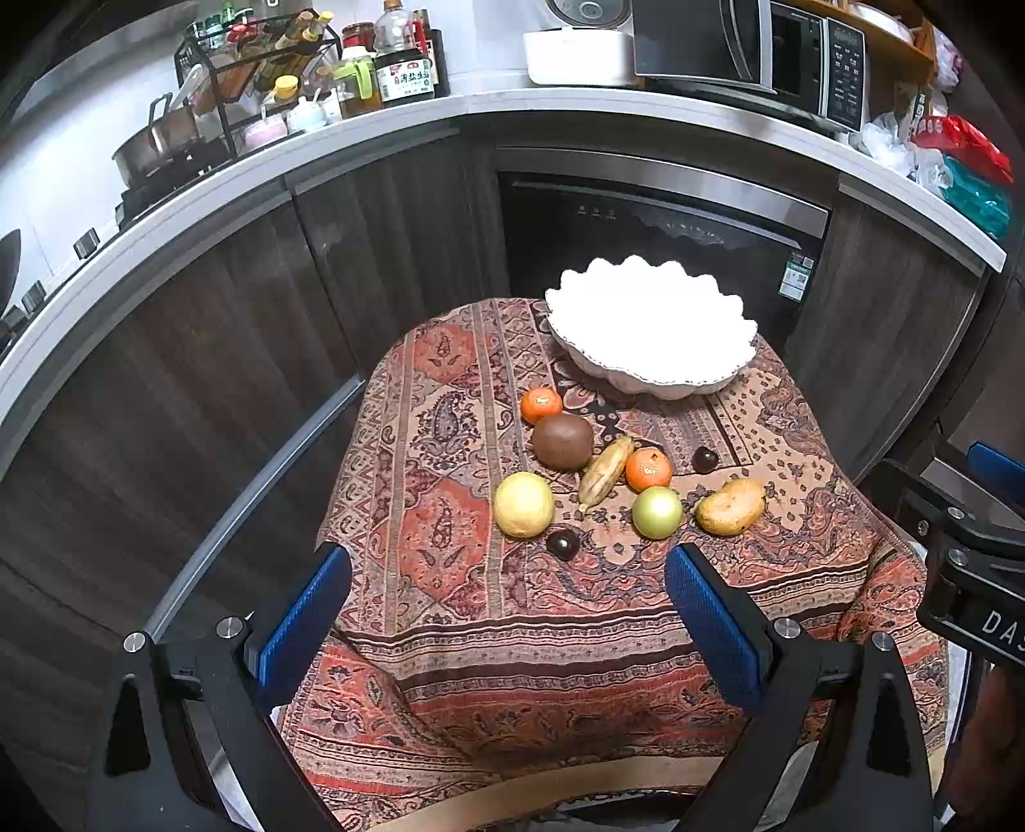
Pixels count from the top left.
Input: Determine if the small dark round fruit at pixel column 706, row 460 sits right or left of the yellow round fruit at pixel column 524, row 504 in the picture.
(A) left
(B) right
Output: B
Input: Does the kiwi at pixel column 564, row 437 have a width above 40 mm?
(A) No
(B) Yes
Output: B
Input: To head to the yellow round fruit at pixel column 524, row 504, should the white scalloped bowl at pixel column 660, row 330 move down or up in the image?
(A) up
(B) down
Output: B
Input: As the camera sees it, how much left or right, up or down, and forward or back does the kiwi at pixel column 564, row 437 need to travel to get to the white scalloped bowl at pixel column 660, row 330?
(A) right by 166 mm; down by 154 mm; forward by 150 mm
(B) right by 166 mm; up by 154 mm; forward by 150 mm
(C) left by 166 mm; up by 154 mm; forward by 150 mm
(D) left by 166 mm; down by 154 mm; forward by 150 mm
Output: B
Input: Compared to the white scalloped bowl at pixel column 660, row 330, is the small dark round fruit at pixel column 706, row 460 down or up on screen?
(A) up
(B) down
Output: B
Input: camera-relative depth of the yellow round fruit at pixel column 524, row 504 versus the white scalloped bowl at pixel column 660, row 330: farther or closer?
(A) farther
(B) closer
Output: B
